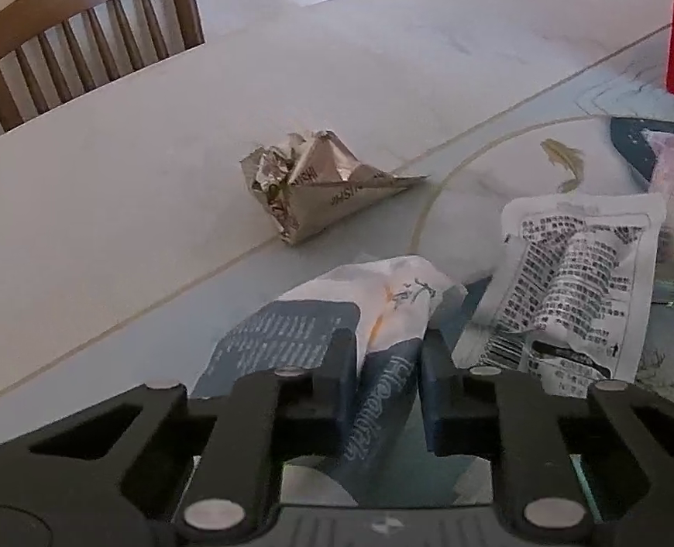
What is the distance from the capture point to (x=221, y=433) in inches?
3.20

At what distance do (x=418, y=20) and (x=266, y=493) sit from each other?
1.570 ft

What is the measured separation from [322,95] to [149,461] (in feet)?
1.144

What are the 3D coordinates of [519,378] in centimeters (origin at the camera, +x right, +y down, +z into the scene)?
(3.2, 1.9, 9.9)

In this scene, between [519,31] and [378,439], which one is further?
[519,31]

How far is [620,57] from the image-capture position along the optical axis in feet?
1.229

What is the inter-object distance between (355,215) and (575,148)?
132mm

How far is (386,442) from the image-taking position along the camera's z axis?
0.410 ft

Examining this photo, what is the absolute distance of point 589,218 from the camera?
0.681ft

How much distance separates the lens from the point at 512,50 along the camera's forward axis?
1.327ft

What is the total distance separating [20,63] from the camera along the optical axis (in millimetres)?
841

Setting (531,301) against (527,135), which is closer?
(531,301)

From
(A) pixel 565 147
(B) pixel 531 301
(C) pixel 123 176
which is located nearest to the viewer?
(B) pixel 531 301

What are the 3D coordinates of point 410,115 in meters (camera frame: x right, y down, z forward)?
(0.046, -0.100, 0.355)

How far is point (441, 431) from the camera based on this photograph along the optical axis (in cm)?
9.5

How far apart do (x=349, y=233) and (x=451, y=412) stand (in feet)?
0.626

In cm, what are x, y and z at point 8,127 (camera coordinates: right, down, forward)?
(-56.0, -22.7, 84.6)

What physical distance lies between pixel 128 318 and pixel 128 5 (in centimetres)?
90.5

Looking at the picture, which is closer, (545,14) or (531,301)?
(531,301)

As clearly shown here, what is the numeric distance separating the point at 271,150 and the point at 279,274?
5.8cm

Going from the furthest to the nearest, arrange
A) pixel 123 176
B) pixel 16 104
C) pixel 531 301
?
pixel 16 104 > pixel 123 176 > pixel 531 301

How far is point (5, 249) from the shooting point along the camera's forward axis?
321 millimetres

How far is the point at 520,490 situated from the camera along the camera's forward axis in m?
0.065
